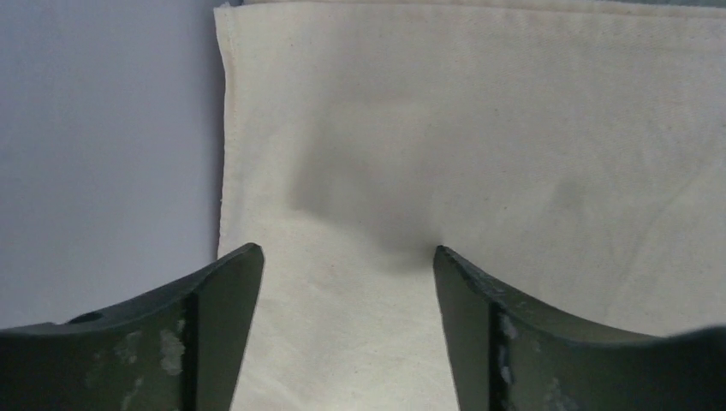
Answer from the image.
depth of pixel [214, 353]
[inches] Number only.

4.0

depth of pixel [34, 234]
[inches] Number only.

4.9

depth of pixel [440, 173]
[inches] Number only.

5.7

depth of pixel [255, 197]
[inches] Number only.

7.2

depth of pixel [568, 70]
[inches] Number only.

4.7

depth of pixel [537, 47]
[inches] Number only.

4.8

